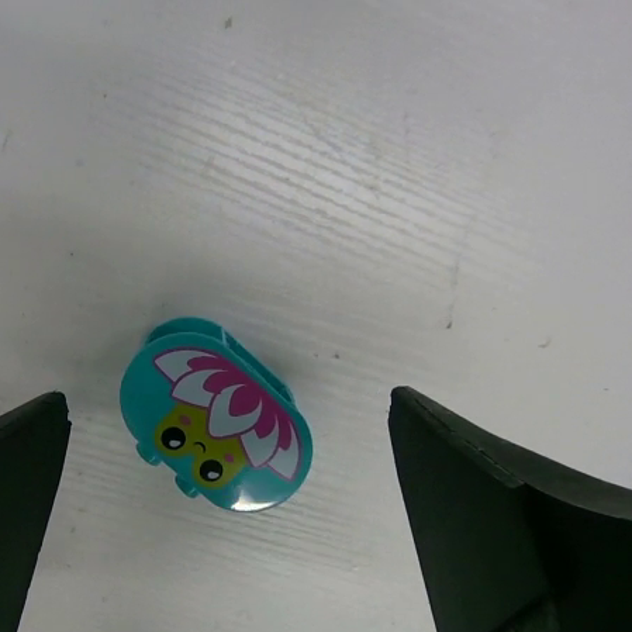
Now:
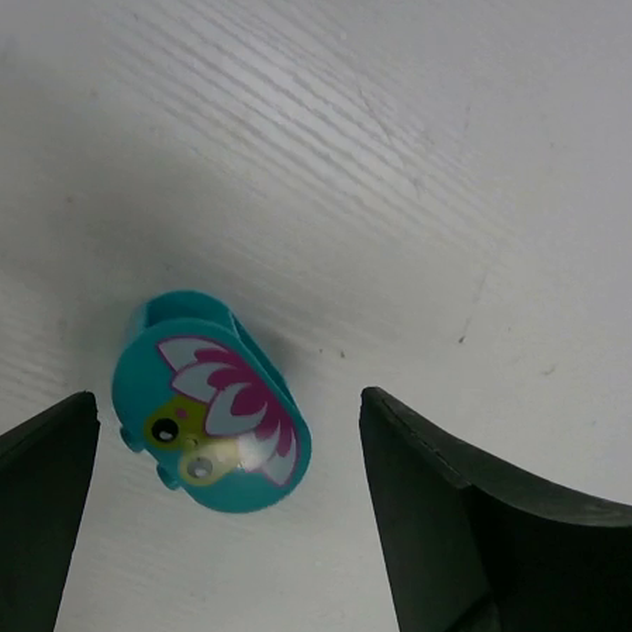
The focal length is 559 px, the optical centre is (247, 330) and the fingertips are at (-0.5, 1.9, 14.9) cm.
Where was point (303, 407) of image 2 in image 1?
[304, 406]
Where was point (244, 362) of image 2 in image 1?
[233, 365]
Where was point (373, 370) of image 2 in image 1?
[370, 366]
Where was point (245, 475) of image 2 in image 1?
[253, 471]
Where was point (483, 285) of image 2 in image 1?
[458, 271]
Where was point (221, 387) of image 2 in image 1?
[217, 391]
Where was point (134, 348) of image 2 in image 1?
[134, 365]
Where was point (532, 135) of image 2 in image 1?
[471, 129]
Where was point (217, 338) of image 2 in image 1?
[206, 347]
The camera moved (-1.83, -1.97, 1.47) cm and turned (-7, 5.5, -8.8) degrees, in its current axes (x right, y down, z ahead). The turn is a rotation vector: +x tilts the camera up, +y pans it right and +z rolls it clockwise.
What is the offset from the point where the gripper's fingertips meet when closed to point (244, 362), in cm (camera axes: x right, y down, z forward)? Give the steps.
Match in image 1: (233, 365)
Lens distortion: small
With the camera's turn undone = (233, 365) rotated by (7, -5.5, 8.8) degrees = (179, 290)
Parallax in y = 290 - 362 = -72 px
Pixels from centre = 290 - 330 = -40 px
Depth = (focal length * move down - pixels from centre * move ahead) / parallax = (559 * (-1.97) - (-40) * 1.47) / (-72) = (-1101.23 - (-58.8)) / (-72) = -1042.43 / (-72) = 14.5 cm
Right of the camera = (x - centre x) * depth / focal length = (244 - 247) * 14.5 / 559 = -0.1 cm
Down from the camera = (y - centre y) * depth / focal length = (362 - 330) * 14.5 / 559 = 0.8 cm
Offset = (right, down, depth) - fingertips = (-0.1, 0.8, 14.5) - (-0.5, 1.9, 14.9) = (0.4, -1.1, -0.4) cm
Between the fingers? maybe
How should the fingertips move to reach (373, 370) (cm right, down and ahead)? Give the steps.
Match in image 1: (370, 366)
Lens distortion: small
With the camera's turn undone = (370, 366) rotated by (7, -5.5, 8.8) degrees = (313, 312)
Parallax in x = 313 - 373 = -60 px
Pixels from centre = 313 - 247 = 66 px
Depth = (focal length * move right - pixels from centre * move ahead) / parallax = (559 * (-1.83) - 66 * 1.47) / (-60) = (-1022.97 - 97.02) / (-60) = -1119.99 / (-60) = 18.7 cm
Right of the camera = (x - centre x) * depth / focal length = (373 - 247) * 18.7 / 559 = 4.2 cm
Down from the camera = (y - centre y) * depth / focal length = (370 - 330) * 18.7 / 559 = 1.3 cm
Offset = (right, down, depth) - fingertips = (4.2, 1.3, 18.7) - (-0.5, 1.9, 14.9) = (4.7, -0.6, 3.8) cm
Between the fingers? no
